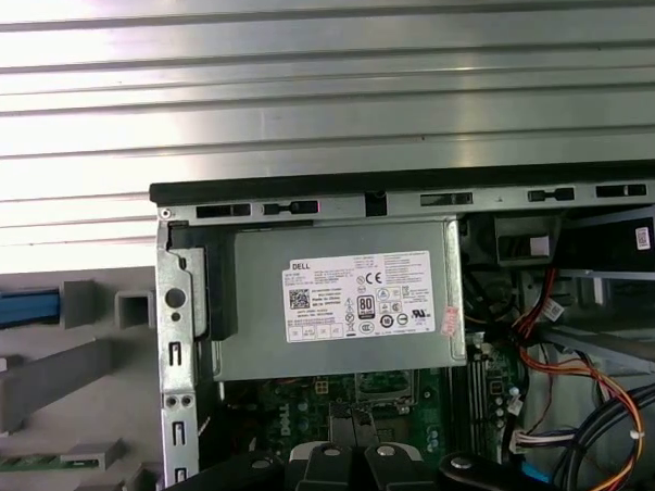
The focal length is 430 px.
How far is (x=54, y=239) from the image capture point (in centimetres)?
37.5

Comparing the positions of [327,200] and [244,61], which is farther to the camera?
[244,61]

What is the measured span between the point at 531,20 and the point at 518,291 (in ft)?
0.820

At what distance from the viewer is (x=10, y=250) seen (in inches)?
14.73

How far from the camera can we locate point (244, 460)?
0.104 m

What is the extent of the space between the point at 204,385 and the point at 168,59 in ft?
0.986

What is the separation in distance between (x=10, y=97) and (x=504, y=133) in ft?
1.458

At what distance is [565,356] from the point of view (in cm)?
34.9

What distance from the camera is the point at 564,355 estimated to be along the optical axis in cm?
34.9

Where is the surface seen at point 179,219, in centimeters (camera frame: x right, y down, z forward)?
(-7.3, -1.3, 21.1)

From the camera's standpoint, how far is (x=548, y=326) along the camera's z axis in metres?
0.341

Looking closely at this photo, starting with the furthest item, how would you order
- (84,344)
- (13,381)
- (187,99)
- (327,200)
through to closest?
1. (187,99)
2. (84,344)
3. (13,381)
4. (327,200)

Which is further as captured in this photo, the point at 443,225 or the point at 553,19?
the point at 553,19

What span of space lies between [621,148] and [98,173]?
1.556ft

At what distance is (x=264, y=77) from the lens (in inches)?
15.17

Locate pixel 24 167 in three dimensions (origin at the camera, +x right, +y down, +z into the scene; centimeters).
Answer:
(-26.9, -6.9, 37.7)

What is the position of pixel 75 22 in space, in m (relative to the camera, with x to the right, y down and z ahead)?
(-0.225, -0.200, 0.382)

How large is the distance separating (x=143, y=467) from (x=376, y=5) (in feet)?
1.483

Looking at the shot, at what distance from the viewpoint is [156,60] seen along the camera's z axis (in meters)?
0.383

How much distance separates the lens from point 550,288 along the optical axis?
1.049 feet

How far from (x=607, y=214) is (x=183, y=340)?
0.262 m

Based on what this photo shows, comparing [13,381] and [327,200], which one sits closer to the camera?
[327,200]

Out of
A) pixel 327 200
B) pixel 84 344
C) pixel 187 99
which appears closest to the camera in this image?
pixel 327 200
